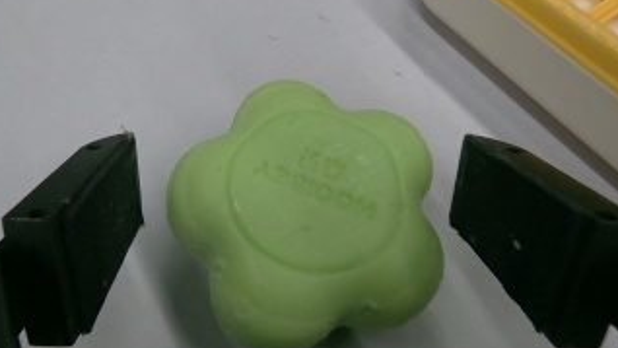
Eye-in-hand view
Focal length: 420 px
Question: What's the grasp width for the green flower-shaped soap? Give it in cm. Roughly is fine. Number only.
Answer: 6

Question: Estimate depth: the green flower-shaped soap. Give it in cm. Roughly is fine. Number only.
Answer: 9

